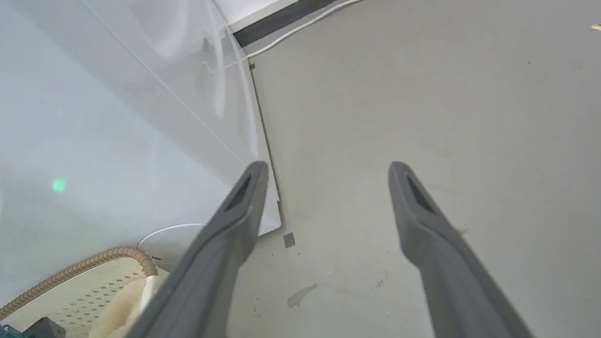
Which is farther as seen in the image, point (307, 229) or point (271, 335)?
point (307, 229)

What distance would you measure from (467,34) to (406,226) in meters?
0.585

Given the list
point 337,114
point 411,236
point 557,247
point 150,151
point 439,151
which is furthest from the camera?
point 337,114

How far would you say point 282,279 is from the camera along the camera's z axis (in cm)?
43.3

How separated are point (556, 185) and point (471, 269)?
406 millimetres

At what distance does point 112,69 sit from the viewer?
213mm

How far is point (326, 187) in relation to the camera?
483 mm

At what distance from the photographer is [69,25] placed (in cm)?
18.7

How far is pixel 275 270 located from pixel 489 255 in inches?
11.06

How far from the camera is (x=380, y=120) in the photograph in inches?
19.97

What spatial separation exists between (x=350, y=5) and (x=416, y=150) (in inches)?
17.43

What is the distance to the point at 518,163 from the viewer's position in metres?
0.390

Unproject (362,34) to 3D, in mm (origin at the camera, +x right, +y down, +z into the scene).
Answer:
(132, -290, 631)

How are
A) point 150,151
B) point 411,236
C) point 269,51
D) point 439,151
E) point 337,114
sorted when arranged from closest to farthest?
point 411,236
point 150,151
point 439,151
point 337,114
point 269,51

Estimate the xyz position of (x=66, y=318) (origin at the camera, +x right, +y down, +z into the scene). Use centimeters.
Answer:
(-31.7, 20.3, 42.5)

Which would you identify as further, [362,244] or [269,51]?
[269,51]

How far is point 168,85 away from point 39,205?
0.161m

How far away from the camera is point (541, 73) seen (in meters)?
0.437

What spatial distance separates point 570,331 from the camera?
289mm

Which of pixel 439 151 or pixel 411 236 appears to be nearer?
pixel 411 236

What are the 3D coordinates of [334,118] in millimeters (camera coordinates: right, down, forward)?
(63, -93, 547)

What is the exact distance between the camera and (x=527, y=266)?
332 millimetres

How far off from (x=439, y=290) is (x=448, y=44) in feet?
1.919
